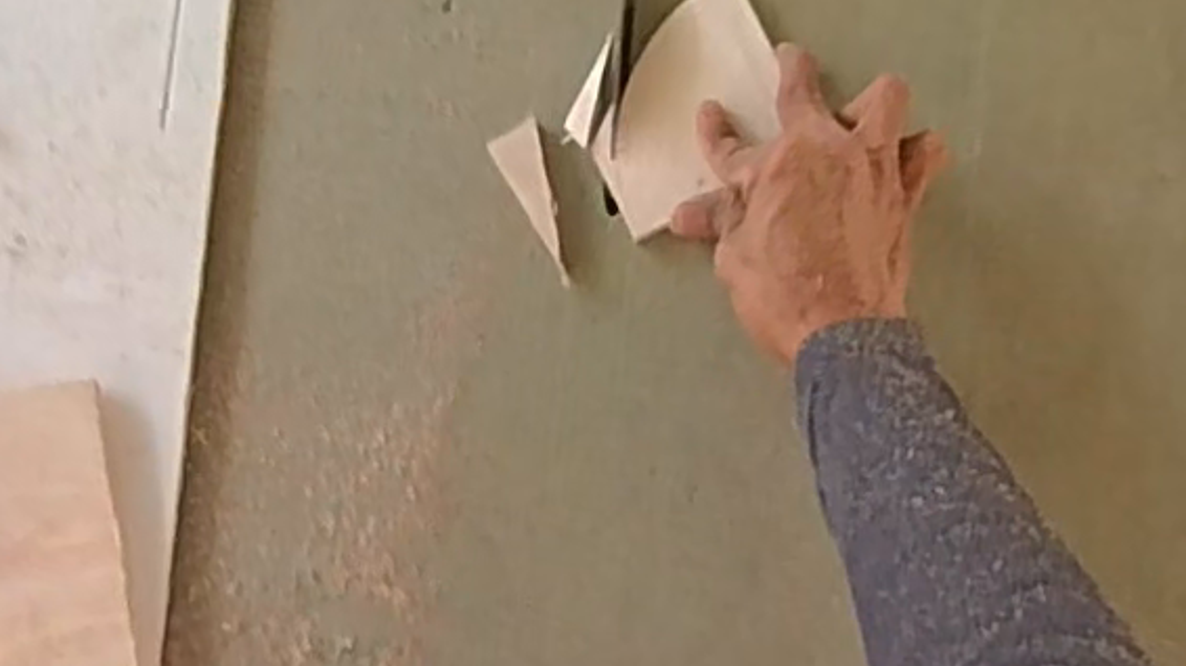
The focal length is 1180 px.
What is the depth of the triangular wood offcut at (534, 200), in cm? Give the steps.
Edges: (527, 117), (566, 280)
Actual size: about 8.3 cm
Apparent size = sqrt((566 - 527)^2 + (280 - 117)^2) = 168 px
Distance = focal length * actual size / apparent size = 1180 * 8.3 / 168 = 58.3 cm
